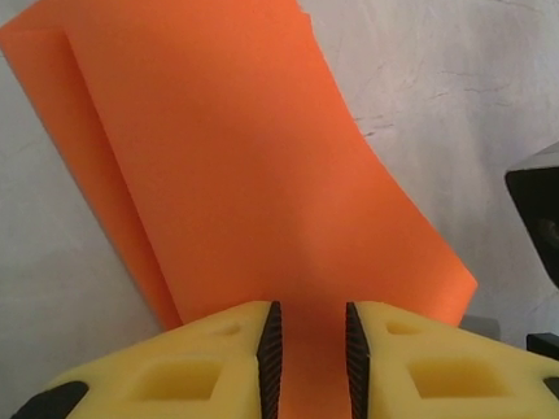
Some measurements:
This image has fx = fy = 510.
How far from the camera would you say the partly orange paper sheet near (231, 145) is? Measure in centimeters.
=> About 9.3 centimetres from the camera.
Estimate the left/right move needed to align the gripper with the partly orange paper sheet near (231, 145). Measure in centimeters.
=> Probably 1.5 centimetres to the left.
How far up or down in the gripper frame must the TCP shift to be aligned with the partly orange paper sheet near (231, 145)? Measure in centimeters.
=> Estimate: 3.0 centimetres up.
